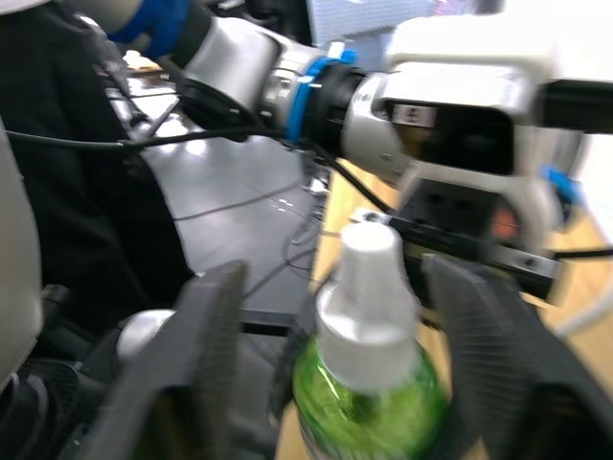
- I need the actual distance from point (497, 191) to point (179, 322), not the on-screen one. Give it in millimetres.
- 129 millimetres
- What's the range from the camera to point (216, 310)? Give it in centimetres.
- 7.6 centimetres
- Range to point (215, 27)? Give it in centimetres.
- 24.7 centimetres
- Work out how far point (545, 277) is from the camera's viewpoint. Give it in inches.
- 5.2 inches
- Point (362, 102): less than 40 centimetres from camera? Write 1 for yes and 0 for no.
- 1
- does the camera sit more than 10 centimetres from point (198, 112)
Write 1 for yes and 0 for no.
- 1
